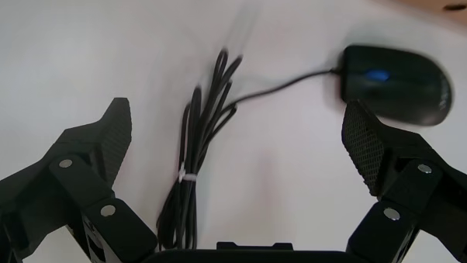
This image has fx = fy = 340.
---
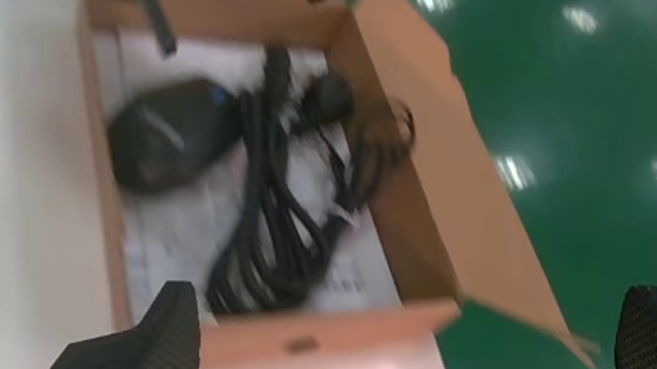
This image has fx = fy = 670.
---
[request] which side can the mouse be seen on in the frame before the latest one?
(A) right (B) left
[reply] (A)
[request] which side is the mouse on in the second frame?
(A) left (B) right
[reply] (A)
